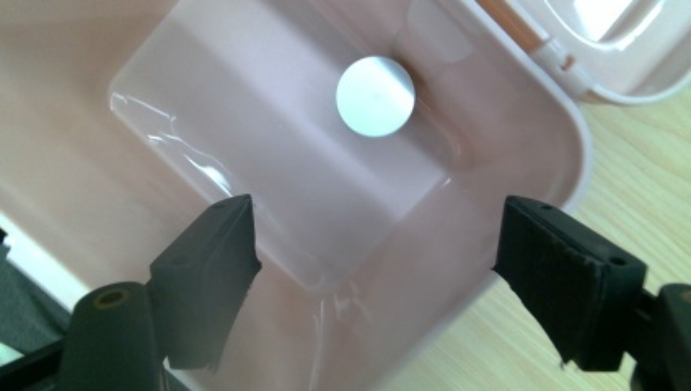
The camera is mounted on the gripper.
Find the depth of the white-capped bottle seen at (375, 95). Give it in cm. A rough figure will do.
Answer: About 18 centimeters from the camera.
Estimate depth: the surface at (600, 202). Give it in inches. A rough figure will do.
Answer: Maybe 10 inches.
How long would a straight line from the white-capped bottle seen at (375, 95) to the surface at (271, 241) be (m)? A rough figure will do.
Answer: Best guess: 0.13 meters.
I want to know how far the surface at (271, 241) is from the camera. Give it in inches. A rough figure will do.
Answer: Maybe 10 inches.
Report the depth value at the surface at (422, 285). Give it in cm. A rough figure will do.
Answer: That's 16 centimeters.
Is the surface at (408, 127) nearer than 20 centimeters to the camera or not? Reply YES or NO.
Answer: NO.
